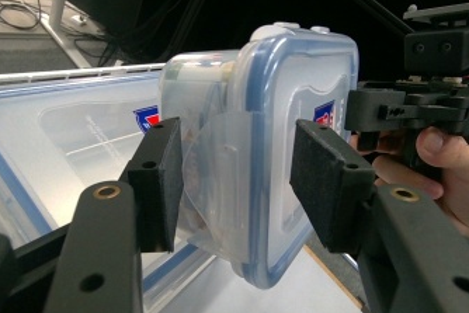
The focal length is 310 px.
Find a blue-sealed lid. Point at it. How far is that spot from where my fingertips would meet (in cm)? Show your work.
Where the fingertips would meet: at (244, 157), depth: about 11.2 cm
Blue-sealed lid: at (239, 94), depth: about 10.3 cm
Ahead = object depth - fingertip depth = 10.3 - 11.2 = -0.9 cm
Right of the fingertips: about -0.3 cm
Down from the fingertips: about -2.1 cm
Distance = sqrt(ahead^2 + right^2 + down^2) = sqrt((-0.9)^2 + (-0.3)^2 + (-2.1)^2) = 2.3 cm
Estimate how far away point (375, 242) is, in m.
0.074
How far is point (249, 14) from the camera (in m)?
1.292
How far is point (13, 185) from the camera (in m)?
0.121
